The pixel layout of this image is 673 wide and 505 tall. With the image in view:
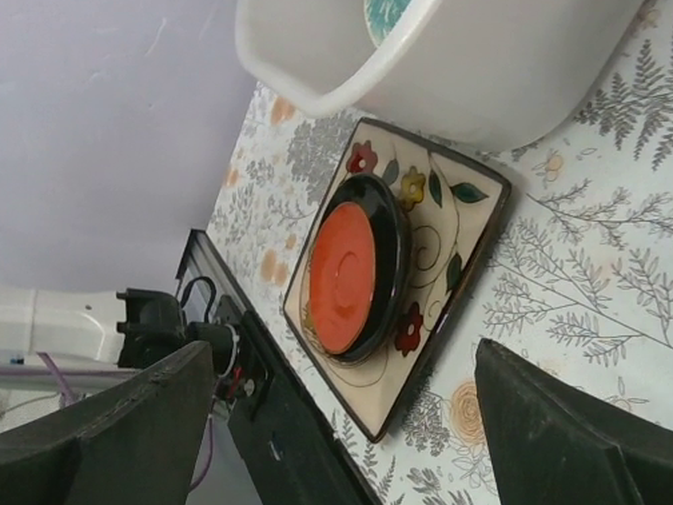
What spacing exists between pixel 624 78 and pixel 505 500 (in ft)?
0.875

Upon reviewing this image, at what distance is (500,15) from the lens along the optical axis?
0.782 feet

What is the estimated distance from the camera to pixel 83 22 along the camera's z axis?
2.367ft

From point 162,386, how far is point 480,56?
0.214 metres

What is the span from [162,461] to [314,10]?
1.347ft

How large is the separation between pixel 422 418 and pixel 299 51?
297 millimetres

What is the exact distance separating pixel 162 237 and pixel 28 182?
0.206 meters

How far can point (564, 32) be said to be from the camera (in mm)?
265

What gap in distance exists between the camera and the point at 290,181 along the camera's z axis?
0.632 metres

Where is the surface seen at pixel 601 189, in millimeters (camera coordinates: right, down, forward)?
(149, -36, 292)

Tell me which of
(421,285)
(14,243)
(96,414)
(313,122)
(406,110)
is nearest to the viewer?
(96,414)

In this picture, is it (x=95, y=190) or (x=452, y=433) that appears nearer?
(x=452, y=433)

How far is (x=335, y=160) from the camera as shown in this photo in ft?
1.811

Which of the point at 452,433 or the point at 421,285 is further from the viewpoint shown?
the point at 421,285

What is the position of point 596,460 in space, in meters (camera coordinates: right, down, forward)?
(0.038, 0.031, 0.074)

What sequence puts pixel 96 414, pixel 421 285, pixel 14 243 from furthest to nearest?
pixel 14 243 > pixel 421 285 > pixel 96 414

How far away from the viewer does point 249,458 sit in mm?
571

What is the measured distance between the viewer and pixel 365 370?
411 millimetres

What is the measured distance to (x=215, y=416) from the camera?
0.673 m

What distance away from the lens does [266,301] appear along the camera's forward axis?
620mm

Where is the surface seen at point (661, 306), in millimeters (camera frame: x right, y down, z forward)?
(159, 26, 250)

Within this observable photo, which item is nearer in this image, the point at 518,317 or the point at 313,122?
the point at 518,317

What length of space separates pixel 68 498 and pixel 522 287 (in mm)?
293
